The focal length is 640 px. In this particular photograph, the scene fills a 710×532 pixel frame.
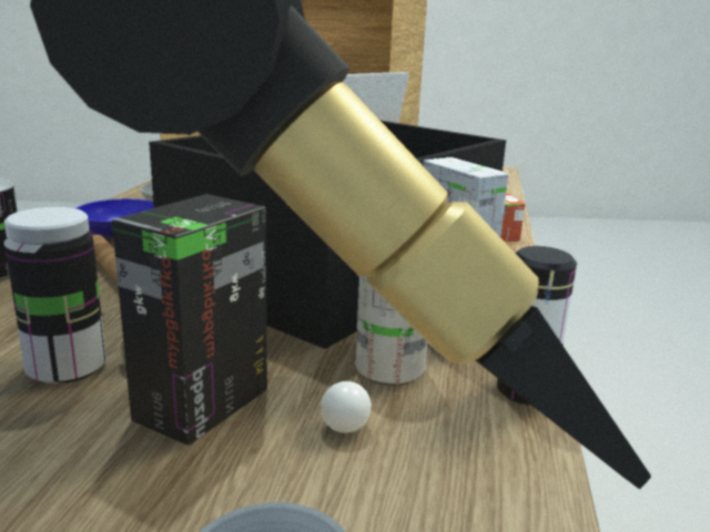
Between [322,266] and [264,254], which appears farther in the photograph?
[322,266]

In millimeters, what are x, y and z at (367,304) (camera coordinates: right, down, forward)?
(11, 34, 564)

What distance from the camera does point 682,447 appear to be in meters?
1.90

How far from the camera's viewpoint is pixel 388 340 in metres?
0.56

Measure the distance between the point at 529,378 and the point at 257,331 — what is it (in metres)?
0.28

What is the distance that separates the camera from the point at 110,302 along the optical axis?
0.73m

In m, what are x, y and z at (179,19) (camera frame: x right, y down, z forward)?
(-0.071, -0.100, 0.264)

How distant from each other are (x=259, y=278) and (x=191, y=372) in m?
0.09

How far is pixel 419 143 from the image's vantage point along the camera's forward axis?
0.94 m

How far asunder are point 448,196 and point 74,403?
1.228 feet

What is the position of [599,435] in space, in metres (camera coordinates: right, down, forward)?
(0.127, 0.088, 0.327)

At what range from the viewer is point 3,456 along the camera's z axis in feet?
1.57

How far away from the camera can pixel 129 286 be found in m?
0.47

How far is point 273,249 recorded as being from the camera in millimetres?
653

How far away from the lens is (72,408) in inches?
21.14

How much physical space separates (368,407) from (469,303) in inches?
9.43

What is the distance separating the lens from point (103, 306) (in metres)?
0.72

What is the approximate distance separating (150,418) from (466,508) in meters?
0.25

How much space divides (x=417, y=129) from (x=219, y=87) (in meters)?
0.70
